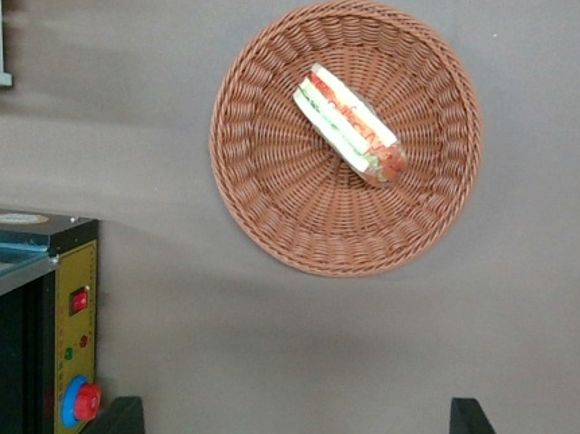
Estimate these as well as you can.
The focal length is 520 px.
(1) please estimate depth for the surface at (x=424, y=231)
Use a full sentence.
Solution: The range from the camera to the surface at (x=424, y=231) is 0.578 metres.
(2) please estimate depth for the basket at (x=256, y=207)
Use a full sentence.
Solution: The range from the camera to the basket at (x=256, y=207) is 0.602 metres.
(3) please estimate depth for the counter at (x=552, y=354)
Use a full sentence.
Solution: The range from the camera to the counter at (x=552, y=354) is 0.631 metres.
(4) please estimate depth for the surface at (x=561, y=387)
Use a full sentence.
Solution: The range from the camera to the surface at (x=561, y=387) is 0.636 metres.
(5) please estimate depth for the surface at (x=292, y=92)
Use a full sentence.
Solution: The range from the camera to the surface at (x=292, y=92) is 0.599 metres.
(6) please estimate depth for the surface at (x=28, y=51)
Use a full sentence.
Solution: The range from the camera to the surface at (x=28, y=51) is 0.630 metres.
